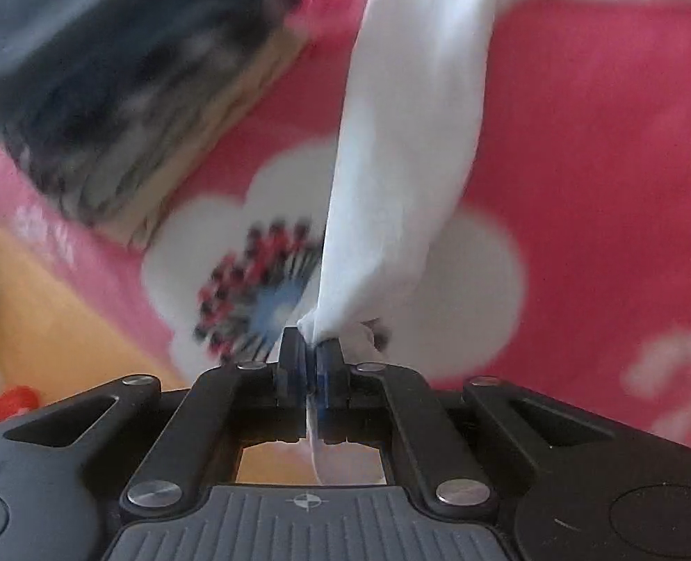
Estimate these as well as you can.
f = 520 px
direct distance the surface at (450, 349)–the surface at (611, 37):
0.243 m
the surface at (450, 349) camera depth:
0.259 m
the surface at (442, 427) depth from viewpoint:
0.082 m
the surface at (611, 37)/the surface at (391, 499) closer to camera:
The surface at (391, 499)
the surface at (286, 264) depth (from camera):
0.310 m
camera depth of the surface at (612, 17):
0.305 m
